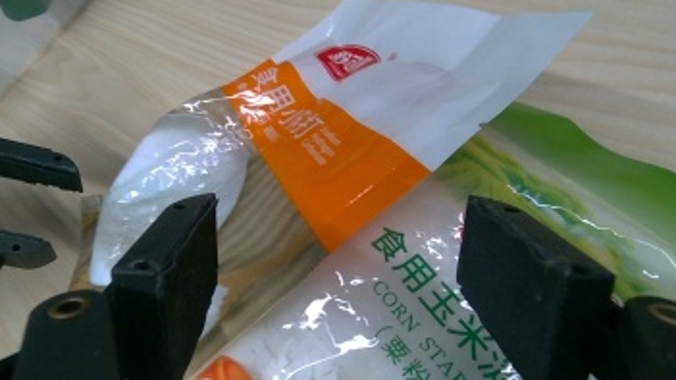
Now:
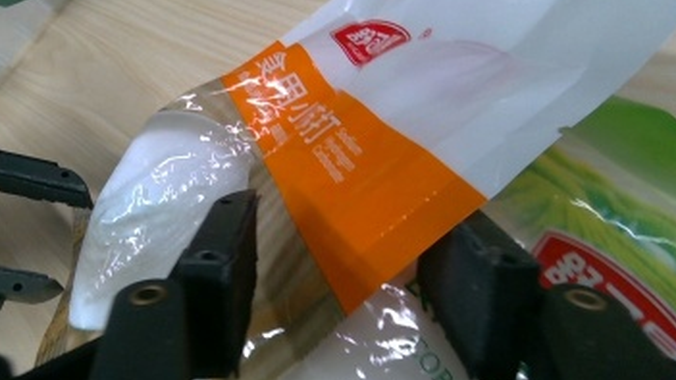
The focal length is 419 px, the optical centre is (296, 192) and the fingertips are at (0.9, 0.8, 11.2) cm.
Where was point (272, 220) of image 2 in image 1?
[268, 195]
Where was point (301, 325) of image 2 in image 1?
[292, 266]
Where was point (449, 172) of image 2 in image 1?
[406, 154]
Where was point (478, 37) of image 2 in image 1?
[431, 60]
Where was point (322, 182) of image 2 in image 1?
[309, 165]
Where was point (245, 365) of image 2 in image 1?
[246, 301]
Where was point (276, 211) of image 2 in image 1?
[271, 188]
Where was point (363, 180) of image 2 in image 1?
[341, 162]
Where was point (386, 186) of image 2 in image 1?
[358, 166]
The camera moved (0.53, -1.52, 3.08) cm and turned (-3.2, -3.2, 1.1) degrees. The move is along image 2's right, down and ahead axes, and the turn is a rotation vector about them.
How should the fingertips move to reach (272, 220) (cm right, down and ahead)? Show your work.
Same point in image 1: (268, 195)
Lens distortion: small
Without the rotation = (268, 195) rotated by (3.2, 3.2, -1.1) degrees = (291, 172)
Shift in y = 172 - 220 = -48 px
Pixels from centre = 172 - 192 = -20 px
Depth = (focal length × move down - pixels from centre × move ahead) / shift = (419 × (-1.52) - (-20) × 3.08) / (-48) = (-636.88 - (-61.6)) / (-48) = -575.28 / (-48) = 12.0 cm
Right of the camera = (x - centre x) × depth / focal length = (272 - 296) × 12.0 / 419 = -0.7 cm
Down from the camera = (y - centre y) × depth / focal length = (220 - 192) × 12.0 / 419 = 0.8 cm
Offset = (right, down, depth) - fingertips = (-0.7, 0.8, 12.0) - (0.9, 0.8, 11.2) = (-1.6, 0.0, 0.8) cm
Between the fingers? maybe
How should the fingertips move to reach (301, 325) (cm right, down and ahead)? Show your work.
Same point in image 1: (292, 266)
Lens distortion: small
Without the rotation = (292, 266) rotated by (3.2, 3.2, -1.1) degrees = (317, 242)
Shift in y = 242 - 325 = -83 px
Pixels from centre = 242 - 192 = 50 px
Depth = (focal length × move down - pixels from centre × move ahead) / shift = (419 × (-1.52) - 50 × 3.08) / (-83) = (-636.88 - 154) / (-83) = -790.88 / (-83) = 9.5 cm
Right of the camera = (x - centre x) × depth / focal length = (301 - 296) × 9.5 / 419 = 0.1 cm
Down from the camera = (y - centre y) × depth / focal length = (325 - 192) × 9.5 / 419 = 3.0 cm
Offset = (right, down, depth) - fingertips = (0.1, 3.0, 9.5) - (0.9, 0.8, 11.2) = (-0.8, 2.2, -1.7) cm
Between the fingers? maybe
